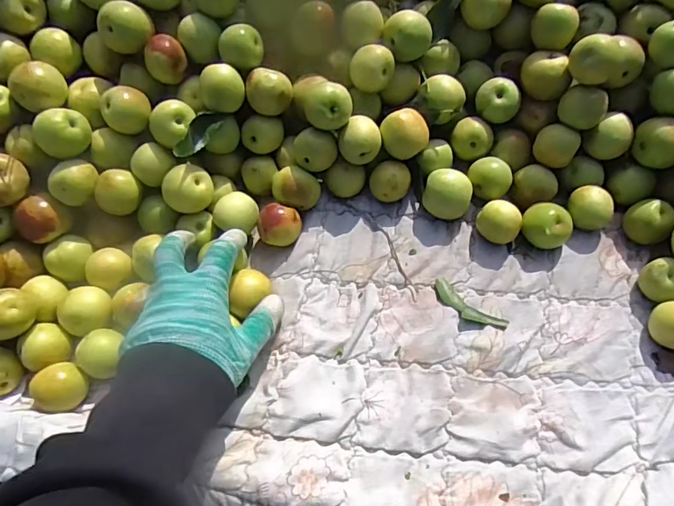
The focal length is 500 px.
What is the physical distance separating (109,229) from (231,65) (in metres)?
0.165

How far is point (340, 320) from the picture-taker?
387 mm

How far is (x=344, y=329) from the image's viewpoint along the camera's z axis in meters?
0.384

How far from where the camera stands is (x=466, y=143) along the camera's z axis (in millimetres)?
414

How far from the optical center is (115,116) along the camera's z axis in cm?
38.2

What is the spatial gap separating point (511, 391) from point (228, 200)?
10.33 inches

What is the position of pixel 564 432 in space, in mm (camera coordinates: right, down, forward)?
(159, 126, 347)

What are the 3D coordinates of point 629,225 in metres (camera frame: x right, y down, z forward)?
(0.236, -0.022, 0.400)

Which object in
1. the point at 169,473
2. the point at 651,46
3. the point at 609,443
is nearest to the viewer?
the point at 169,473

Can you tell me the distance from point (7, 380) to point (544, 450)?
386mm

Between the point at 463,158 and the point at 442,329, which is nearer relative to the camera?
the point at 442,329

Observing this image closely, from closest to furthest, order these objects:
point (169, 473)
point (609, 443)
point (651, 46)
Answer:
point (169, 473), point (609, 443), point (651, 46)

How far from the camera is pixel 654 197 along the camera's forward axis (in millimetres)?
400

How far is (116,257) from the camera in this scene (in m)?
0.400

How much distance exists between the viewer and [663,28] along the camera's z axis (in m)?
0.375

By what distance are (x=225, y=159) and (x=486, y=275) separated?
0.240 m

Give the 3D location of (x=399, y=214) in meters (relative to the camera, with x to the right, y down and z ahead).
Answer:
(0.053, -0.033, 0.425)

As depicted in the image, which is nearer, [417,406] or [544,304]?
[417,406]

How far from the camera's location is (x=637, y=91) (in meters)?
0.405

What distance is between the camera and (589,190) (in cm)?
39.8

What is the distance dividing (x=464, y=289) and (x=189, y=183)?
0.230 metres

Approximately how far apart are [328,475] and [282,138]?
26.7 cm

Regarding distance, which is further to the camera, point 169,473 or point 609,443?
point 609,443
